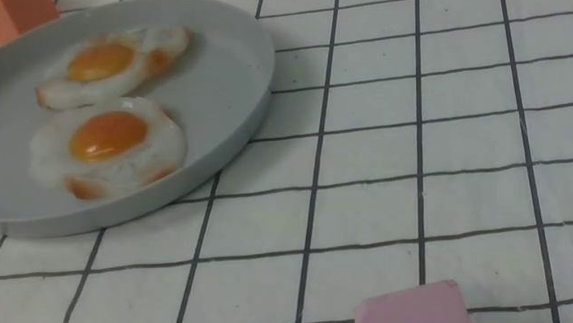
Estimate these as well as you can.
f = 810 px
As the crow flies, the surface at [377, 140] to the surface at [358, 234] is 6.3 centimetres.
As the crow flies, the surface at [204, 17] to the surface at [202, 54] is 2.6 centimetres.
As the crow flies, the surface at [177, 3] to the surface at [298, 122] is 13.4 centimetres.
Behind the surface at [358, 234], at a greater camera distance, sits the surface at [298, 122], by 7.2 centimetres.
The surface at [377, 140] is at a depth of 38.5 centimetres.
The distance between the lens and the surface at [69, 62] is 48.7 centimetres.
